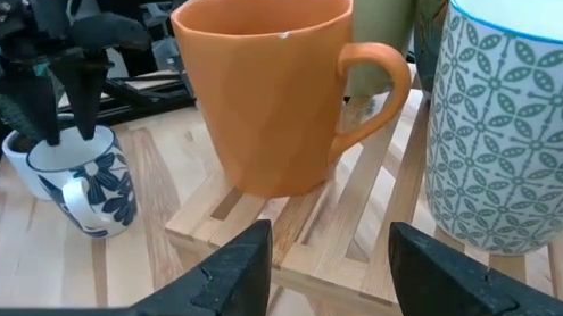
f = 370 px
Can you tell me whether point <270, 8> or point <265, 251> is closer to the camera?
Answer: point <265, 251>
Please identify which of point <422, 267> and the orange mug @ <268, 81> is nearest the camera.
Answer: point <422, 267>
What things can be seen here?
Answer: There are several mugs, a slatted wooden rack, a wooden tabletop and black robot grippers.
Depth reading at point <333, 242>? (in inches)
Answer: 7.6
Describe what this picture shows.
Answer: A robot gripper's black fingers are in front of a slatted wooden rack holding mugs, while another black gripper is by a floral mug on the wooden table to the left.
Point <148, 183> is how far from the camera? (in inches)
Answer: 20.9
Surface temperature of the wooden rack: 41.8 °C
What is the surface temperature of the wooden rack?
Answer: The wooden rack's surface temperature is 41.8 °C.
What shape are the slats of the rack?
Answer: Long, straight and narrow
